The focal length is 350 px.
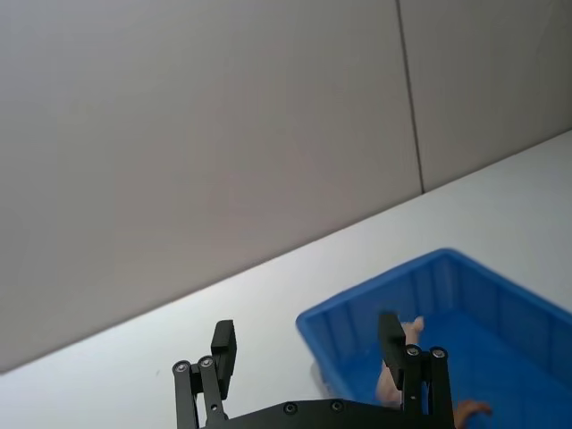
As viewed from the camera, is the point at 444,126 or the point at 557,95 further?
the point at 557,95

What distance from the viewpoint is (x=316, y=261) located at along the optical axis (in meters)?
0.52

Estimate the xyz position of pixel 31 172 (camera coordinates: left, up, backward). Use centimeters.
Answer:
(30.2, 4.4, -41.2)

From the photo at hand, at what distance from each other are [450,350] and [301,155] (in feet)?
1.07

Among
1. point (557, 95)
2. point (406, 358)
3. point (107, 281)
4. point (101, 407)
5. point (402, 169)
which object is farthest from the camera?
point (557, 95)

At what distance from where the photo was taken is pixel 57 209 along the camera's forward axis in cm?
43.2

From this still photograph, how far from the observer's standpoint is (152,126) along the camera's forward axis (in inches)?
17.82

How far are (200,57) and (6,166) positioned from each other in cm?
26.2

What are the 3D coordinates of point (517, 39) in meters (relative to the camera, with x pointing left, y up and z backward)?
(-0.396, 0.291, -0.599)

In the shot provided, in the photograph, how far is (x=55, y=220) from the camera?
434 mm

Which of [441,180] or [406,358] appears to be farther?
[441,180]

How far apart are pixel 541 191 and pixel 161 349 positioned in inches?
22.99

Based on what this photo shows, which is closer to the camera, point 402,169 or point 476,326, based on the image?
point 476,326

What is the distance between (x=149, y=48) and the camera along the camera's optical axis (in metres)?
0.43

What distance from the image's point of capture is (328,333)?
0.32 metres

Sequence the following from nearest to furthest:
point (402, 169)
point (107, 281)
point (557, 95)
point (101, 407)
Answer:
1. point (101, 407)
2. point (107, 281)
3. point (402, 169)
4. point (557, 95)

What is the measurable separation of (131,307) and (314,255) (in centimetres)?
27.4

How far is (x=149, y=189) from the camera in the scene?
46.6cm

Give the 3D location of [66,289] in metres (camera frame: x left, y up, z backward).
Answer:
(0.291, -0.105, -0.460)

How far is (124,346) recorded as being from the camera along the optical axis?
0.45 m

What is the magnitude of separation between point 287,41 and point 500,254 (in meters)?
0.39

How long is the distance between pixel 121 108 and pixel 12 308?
11.42 inches

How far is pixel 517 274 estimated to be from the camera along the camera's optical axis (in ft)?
1.28
